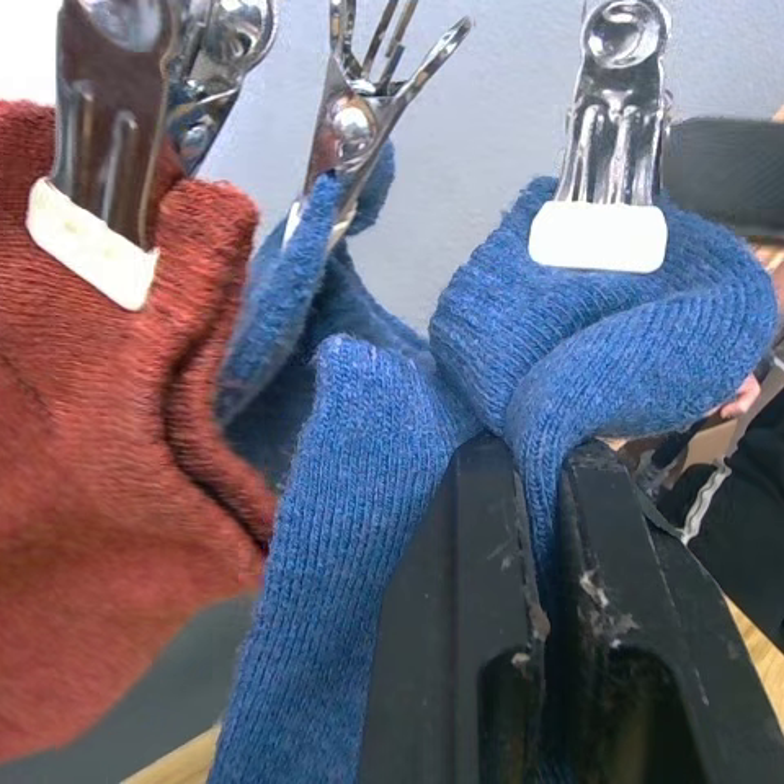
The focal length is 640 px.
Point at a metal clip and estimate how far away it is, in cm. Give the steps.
Location: (116, 44)
Endpoints: (57, 119), (161, 125)
Size in pixels = sqrt((161 - 57)**2 + (125 - 119)**2) = 104 px
True size ~ 1.5 cm
Distance = focal length * true size / size in pixels = 640 * 1.5 / 104 = 9.2 cm
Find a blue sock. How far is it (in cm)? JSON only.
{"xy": [384, 432], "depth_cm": 9.0}
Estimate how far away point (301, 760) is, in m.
0.08
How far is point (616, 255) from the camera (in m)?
0.10
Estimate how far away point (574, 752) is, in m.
0.07
